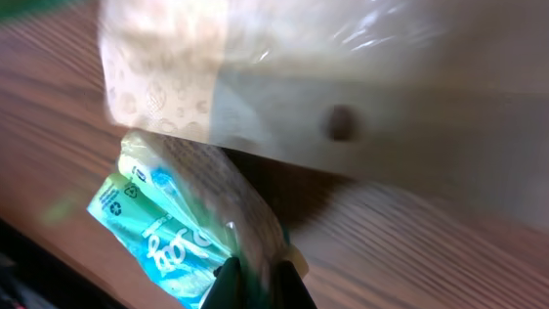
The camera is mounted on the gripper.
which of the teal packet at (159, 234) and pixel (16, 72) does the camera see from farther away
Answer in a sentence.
Of the teal packet at (159, 234) and pixel (16, 72), the one farther from the camera is pixel (16, 72).

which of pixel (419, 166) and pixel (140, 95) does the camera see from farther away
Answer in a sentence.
Of pixel (419, 166) and pixel (140, 95), the one farther from the camera is pixel (140, 95).

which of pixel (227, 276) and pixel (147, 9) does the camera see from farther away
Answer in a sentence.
Of pixel (227, 276) and pixel (147, 9), the one farther from the camera is pixel (147, 9).

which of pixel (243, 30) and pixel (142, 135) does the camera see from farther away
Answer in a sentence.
Of pixel (243, 30) and pixel (142, 135), the one farther from the camera is pixel (142, 135).

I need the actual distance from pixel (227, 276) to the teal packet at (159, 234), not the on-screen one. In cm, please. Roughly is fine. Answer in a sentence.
From pixel (227, 276) to the teal packet at (159, 234) it is 5 cm.

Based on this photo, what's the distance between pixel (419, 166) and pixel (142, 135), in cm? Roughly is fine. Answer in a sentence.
In the real scene, pixel (419, 166) and pixel (142, 135) are separated by 9 cm, point to point.

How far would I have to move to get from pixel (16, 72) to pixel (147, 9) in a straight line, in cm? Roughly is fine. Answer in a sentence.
Taking depth into account, pixel (16, 72) and pixel (147, 9) are 9 cm apart.

